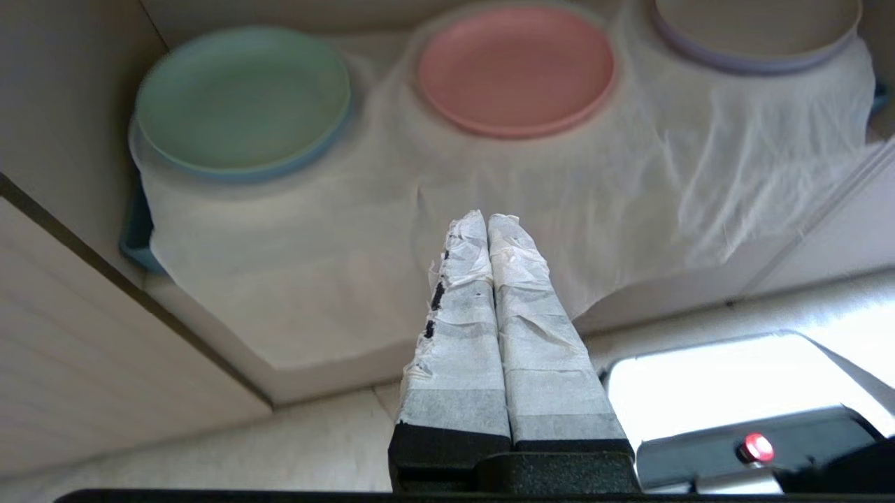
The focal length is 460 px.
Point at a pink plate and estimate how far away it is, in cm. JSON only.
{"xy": [517, 67], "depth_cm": 49.1}
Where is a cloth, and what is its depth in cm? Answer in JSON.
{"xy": [700, 166], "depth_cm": 46.6}
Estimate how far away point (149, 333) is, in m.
0.45
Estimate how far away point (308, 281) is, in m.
0.45
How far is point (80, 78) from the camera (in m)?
0.39
